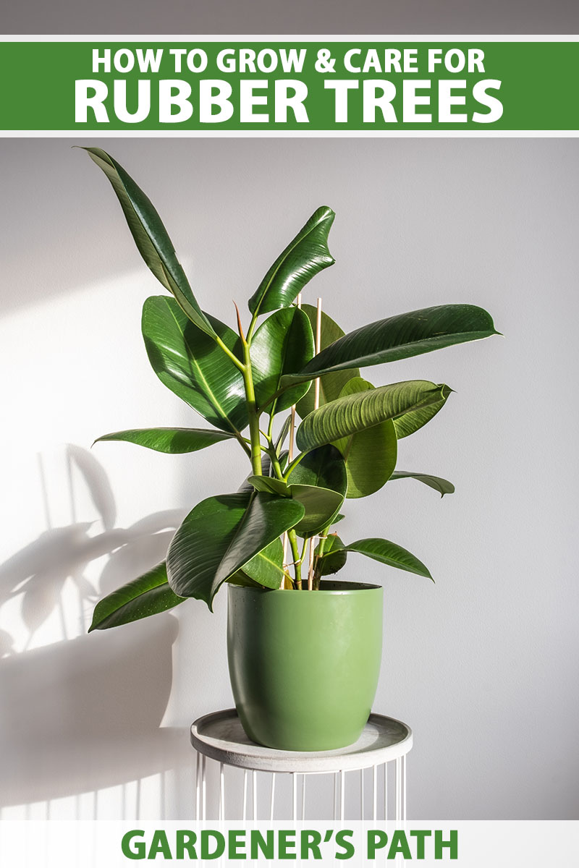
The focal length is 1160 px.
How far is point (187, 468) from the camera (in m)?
1.894
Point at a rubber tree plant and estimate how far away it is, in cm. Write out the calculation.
Pixel: (256, 408)
Edge pixels: (263, 585), (318, 210)
Size in pixels = √((318 - 263)² + (585 - 210)²) = 379 px
Real size ≈ 49.4 cm
Depth = focal length × real size / size in pixels = 1160 × 49.4 / 379 = 151.2 cm
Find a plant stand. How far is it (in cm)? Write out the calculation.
Pixel: (304, 765)
Edge pixels: (198, 762), (404, 771)
Size in pixels = √((404 - 198)² + (771 - 762)²) = 206 px
Real size ≈ 26.8 cm
Depth = focal length × real size / size in pixels = 1160 × 26.8 / 206 = 150.9 cm
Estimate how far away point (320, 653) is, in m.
1.452
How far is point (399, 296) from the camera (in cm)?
190.6
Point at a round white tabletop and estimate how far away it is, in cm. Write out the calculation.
Pixel: (260, 759)
Edge pixels: (191, 741), (410, 748)
Size in pixels = √((410 - 191)² + (748 - 741)²) = 219 px
Real size ≈ 28.0 cm
Depth = focal length × real size / size in pixels = 1160 × 28.0 / 219 = 148.3 cm
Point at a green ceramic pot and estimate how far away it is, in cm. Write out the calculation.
Pixel: (304, 662)
Edge pixels: (290, 749), (323, 581)
Size in pixels = √((323 - 290)² + (749 - 581)²) = 171 px
Real size ≈ 21.7 cm
Depth = focal length × real size / size in pixels = 1160 × 21.7 / 171 = 147.2 cm
